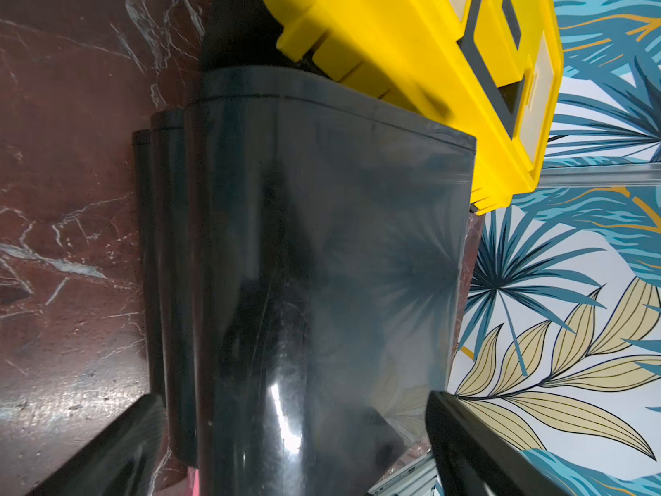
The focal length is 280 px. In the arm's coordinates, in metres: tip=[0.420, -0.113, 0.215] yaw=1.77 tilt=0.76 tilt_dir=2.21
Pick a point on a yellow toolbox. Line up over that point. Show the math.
Yellow toolbox: pixel (413, 65)
Spot straight below the gripper: (273, 386)
Gap right in the image: about 0.110 m
Gap up in the image: about 0.135 m
Image right, in the arm's axes = (cos(yaw), sin(yaw)) = (cos(1.77), sin(1.77)) = (-0.198, 0.980)
Image up, in the arm's axes = (-sin(yaw), cos(yaw)) = (-0.980, -0.198)
Move = gap right * image right + gap up * image up = 0.110 * (-0.198, 0.980) + 0.135 * (-0.980, -0.198) = (-0.154, 0.081) m
Goal = tip + move = (0.420, -0.113) + (-0.154, 0.081) = (0.266, -0.032) m
Distance to move = sqrt((-0.154)^2 + 0.081^2) = 0.174 m
Lined up before moving (within 0.02 m)? 0.174 >= 0.02, so no
